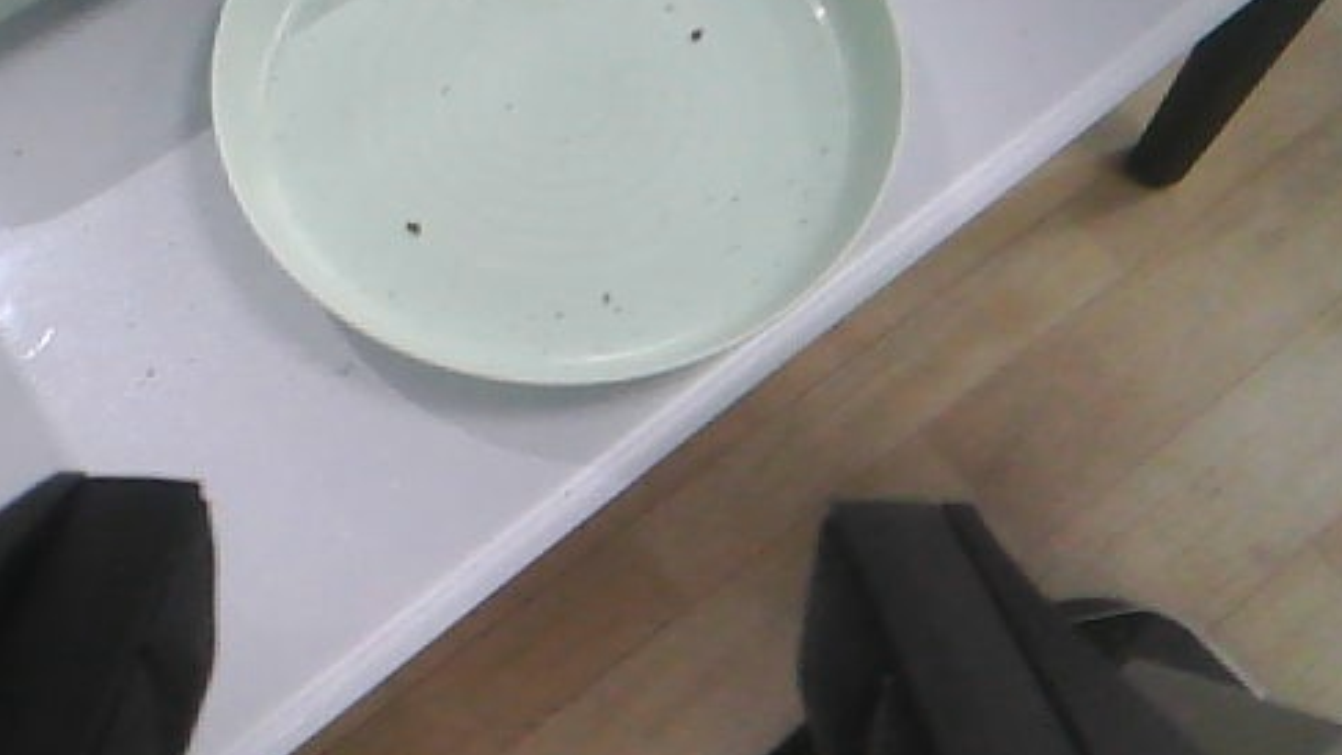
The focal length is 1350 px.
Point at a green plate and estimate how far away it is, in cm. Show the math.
Pixel: (560, 64)
Edge pixels: (213, 90), (899, 90)
Size in the image = 899 - 213 = 686 px
Actual size ≈ 18.5 cm
Depth = focal length · actual size / size in the image = 1350 · 18.5 / 686 = 36.4 cm
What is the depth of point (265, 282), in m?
0.364
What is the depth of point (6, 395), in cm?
35.4
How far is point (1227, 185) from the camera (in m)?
1.243
